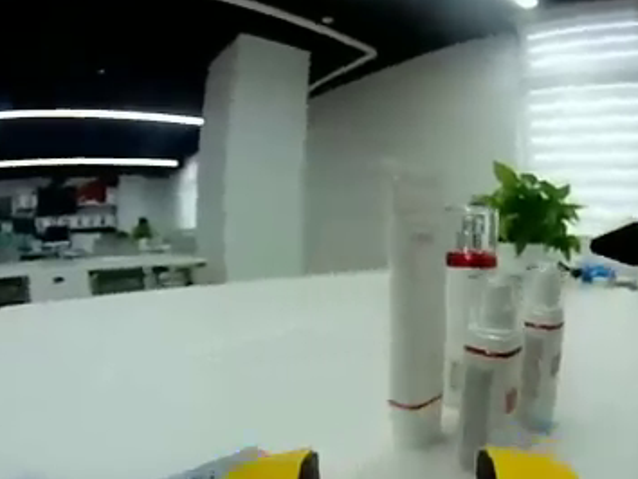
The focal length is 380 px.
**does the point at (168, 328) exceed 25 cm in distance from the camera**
yes

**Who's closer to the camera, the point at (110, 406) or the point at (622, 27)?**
the point at (110, 406)

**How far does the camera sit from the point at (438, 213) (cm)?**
about 24 cm

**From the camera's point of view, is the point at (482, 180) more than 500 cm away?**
no

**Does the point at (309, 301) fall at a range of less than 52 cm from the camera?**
no

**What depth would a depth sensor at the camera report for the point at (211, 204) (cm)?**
about 292 cm

